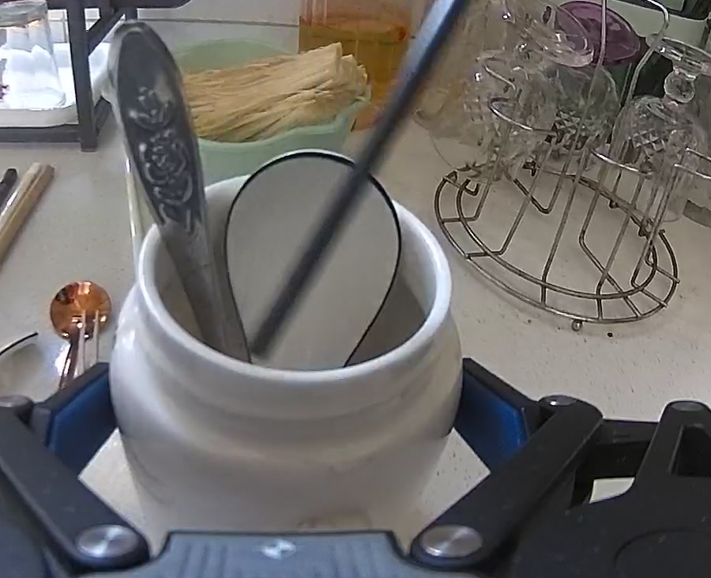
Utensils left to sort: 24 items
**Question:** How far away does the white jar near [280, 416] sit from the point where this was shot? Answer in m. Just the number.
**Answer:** 0.082

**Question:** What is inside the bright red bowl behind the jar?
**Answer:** The bowl is pale green, not red; it holds pale, stick-like strips.

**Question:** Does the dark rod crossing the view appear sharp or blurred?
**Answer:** It appears somewhat blurred.

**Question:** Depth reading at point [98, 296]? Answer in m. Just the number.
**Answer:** 0.265

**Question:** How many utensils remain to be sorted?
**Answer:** 24 items

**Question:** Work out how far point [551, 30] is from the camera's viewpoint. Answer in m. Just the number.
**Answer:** 0.303

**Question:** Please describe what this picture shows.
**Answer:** A black and blue gripper is positioned around a white jar holding utensils on a light countertop, with a wire rack of glassware and other kitchen items behind it.

